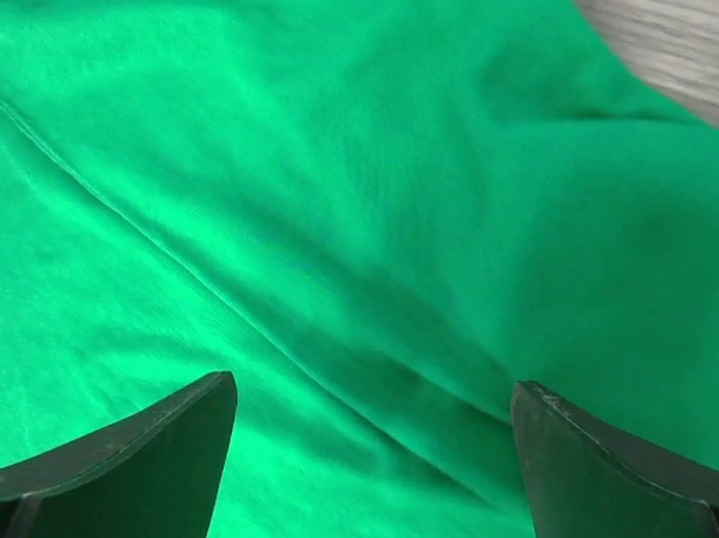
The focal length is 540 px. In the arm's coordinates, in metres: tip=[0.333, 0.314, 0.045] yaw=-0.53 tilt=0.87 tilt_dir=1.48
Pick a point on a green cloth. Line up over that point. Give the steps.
Green cloth: pixel (388, 210)
Spot straight below the gripper: (408, 375)
Gap right in the picture ≈ -0.007 m
Gap up in the picture ≈ 0.052 m
Picture right, in the arm's axes = (cos(yaw), sin(yaw)) = (cos(-0.53), sin(-0.53)) = (0.863, -0.506)
Picture up, in the arm's axes = (-sin(yaw), cos(yaw)) = (0.506, 0.863)
Move = gap right × picture right + gap up × picture up = -0.007 × (0.863, -0.506) + 0.052 × (0.506, 0.863) = (0.020, 0.048) m
Target = tip + move = (0.333, 0.314) + (0.020, 0.048) = (0.353, 0.362) m
Distance to move = √(0.020² + 0.048²) = 0.052 m
Lined up before moving (within 0.02 m)? 0.052 ≥ 0.02, so no
